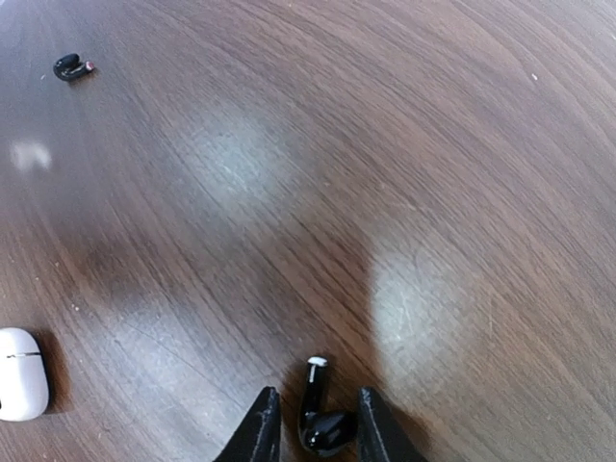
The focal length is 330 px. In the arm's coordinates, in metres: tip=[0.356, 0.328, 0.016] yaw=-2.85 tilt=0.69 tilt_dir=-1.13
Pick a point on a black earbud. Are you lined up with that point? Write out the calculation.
Black earbud: at (69, 69)
Where the gripper would land if lowered vertically: (319, 401)
Offset right in the image ≈ -0.147 m
Offset up in the image ≈ 0.163 m
Image right, in the arm's axes = (cos(yaw), sin(yaw)) = (cos(-2.85), sin(-2.85)) = (-0.958, -0.287)
Image up, in the arm's axes = (-sin(yaw), cos(yaw)) = (0.287, -0.958)
Move = offset right · image right + offset up · image up = -0.147 · (-0.958, -0.287) + 0.163 · (0.287, -0.958) = (0.188, -0.114) m
New position = tip + move = (0.356, 0.328) + (0.188, -0.114) = (0.544, 0.214) m
Length of the move = √(0.188² + (-0.114)²) = 0.220 m
Lined up (within 0.02 m)? 0.220 ≥ 0.02, so no
